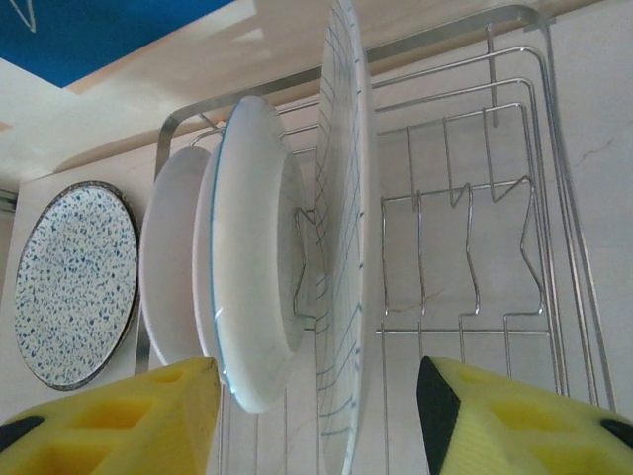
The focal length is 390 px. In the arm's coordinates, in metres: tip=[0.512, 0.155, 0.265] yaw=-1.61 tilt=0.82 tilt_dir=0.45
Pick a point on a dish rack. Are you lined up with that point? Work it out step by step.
Dish rack: pixel (489, 284)
Where the gripper would land, going straight down: (350, 369)
Offset right in the picture ~ 0.028 m
Offset up in the picture ~ 0.046 m
Picture right, in the arm's axes = (cos(yaw), sin(yaw)) = (cos(-1.61), sin(-1.61)) = (-0.039, -0.999)
Picture up, in the arm's axes = (-sin(yaw), cos(yaw)) = (0.999, -0.039)
Move = offset right * picture right + offset up * picture up = 0.028 * (-0.039, -0.999) + 0.046 * (0.999, -0.039) = (0.045, -0.030) m
Target = tip + move = (0.512, 0.155) + (0.045, -0.030) = (0.557, 0.125) m
Length of the move = sqrt(0.045**2 + (-0.030)**2) = 0.054 m
Lined up (within 0.02 m)? 0.054 >= 0.02, so no
